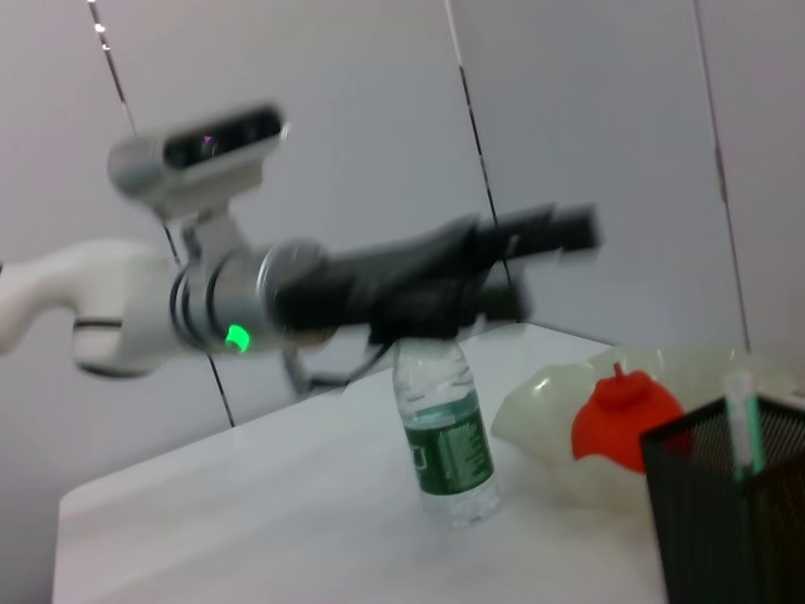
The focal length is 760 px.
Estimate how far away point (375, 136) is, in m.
0.927
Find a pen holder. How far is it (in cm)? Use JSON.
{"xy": [736, 516], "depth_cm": 34.8}
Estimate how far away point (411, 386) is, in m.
0.549
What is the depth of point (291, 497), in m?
0.688
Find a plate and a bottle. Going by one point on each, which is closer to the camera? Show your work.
Plate: at (554, 403), depth ≈ 64.9 cm
Bottle: at (447, 434), depth ≈ 54.7 cm
Depths: 54.7 < 64.9
Closer to the camera: bottle
